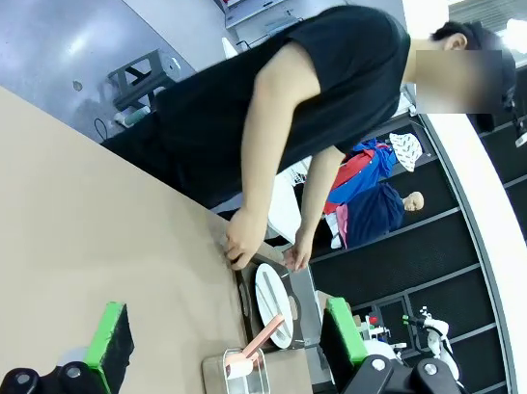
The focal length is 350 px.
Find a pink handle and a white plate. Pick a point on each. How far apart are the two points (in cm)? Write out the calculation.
Pink handle: at (263, 336), depth ≈ 65.5 cm
White plate: at (272, 294), depth ≈ 101.3 cm
Gap in the image plane ≈ 6.9 cm
Depth gap = 101.3 − 65.5 = 35.8 cm
Total distance = √(gap in the image plane² + depth gap²) = √(6.9² + 35.8²) = 36.5 cm
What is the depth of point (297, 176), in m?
1.971
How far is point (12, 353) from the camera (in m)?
0.316
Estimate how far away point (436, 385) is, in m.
0.078
